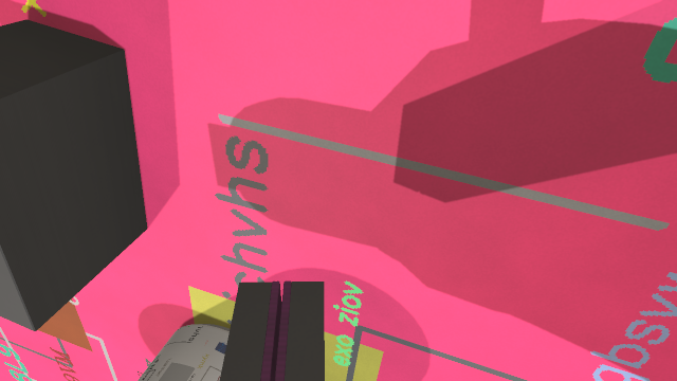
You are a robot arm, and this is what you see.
With the spot at column 617, row 89 as zero, what's the depth of the spot at column 46, row 162? No need to be exact. Write numbers in words.
Two centimetres
The block at column 62, row 167 is how far from the camera? No need to be exact. Write numbers in words.
Fourteen centimetres
the spot at column 5, row 5 further than 10 centimetres from cam
Return a boolean.
True
What's the camera's distance to the spot at column 585, row 354? No need to be exact. Write numbers in words.
Fifteen centimetres
I want to know how far the spot at column 463, row 374 is from the camera. No need to be exact. Write numbers in words.
Eighteen centimetres
Which is at less depth: the spot at column 596, row 57 or the spot at column 59, row 120?
The spot at column 596, row 57
